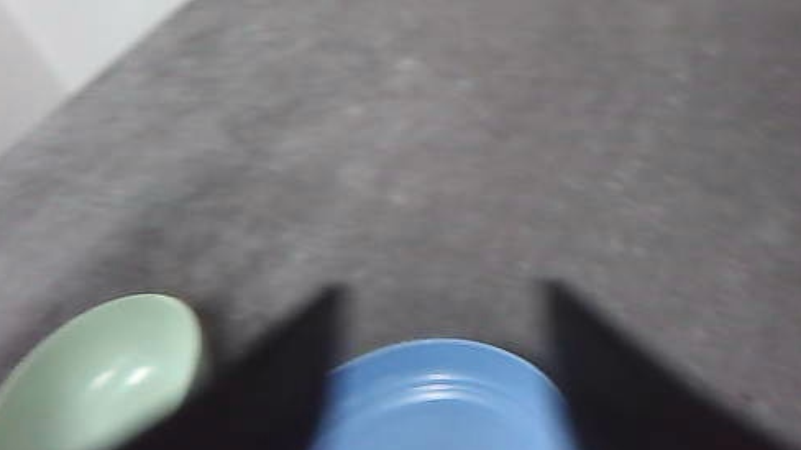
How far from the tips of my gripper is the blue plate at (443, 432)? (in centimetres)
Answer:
That's about 30.1cm.
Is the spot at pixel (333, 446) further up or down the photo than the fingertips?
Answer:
In the photo, the spot at pixel (333, 446) appears further down.
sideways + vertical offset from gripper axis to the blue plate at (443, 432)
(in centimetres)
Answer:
Go 0.2cm to the right and 22.1cm down.
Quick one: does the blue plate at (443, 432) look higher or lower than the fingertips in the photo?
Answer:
The blue plate at (443, 432) is lower in the photo.
